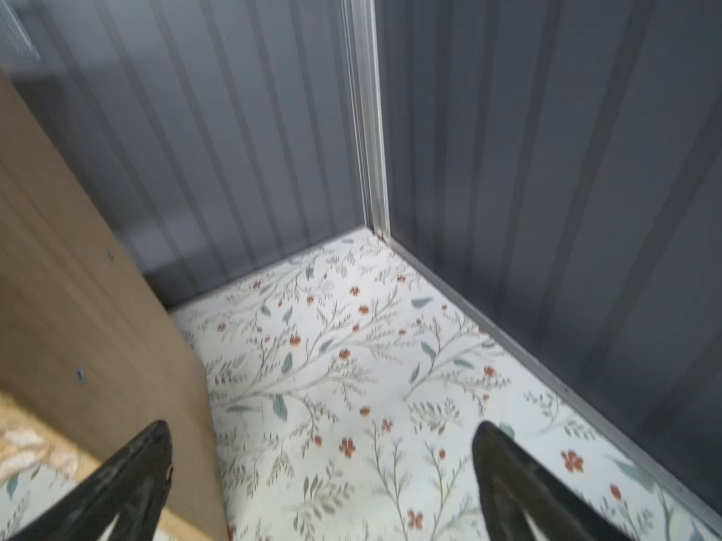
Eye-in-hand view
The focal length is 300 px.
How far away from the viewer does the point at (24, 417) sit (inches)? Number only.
4.2
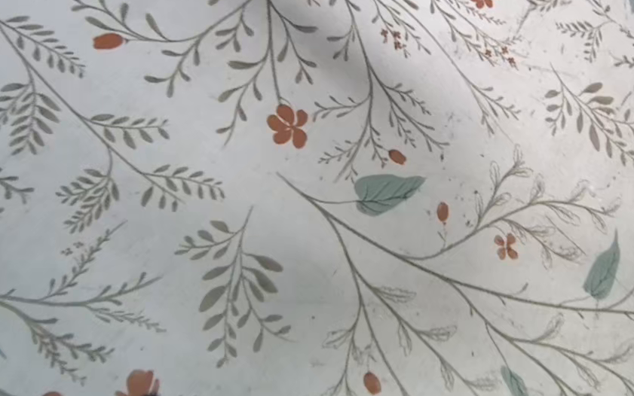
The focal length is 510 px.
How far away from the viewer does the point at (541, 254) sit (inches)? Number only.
8.8
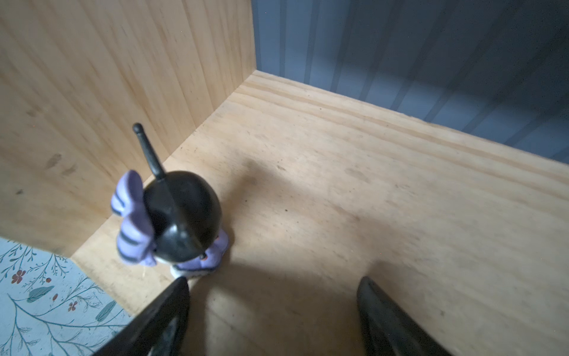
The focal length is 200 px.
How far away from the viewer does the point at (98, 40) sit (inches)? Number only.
3.4
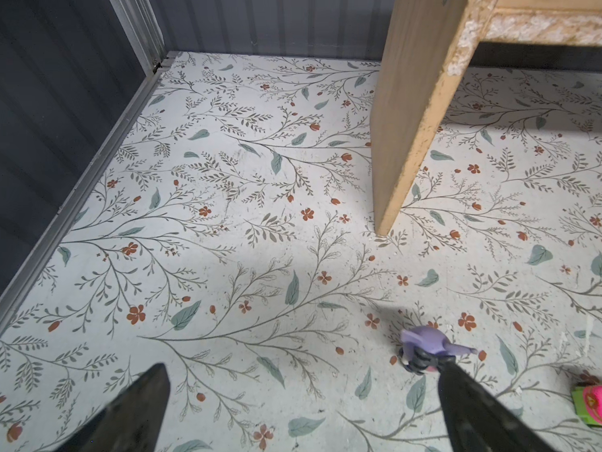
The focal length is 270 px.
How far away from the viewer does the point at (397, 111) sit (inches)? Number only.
9.9
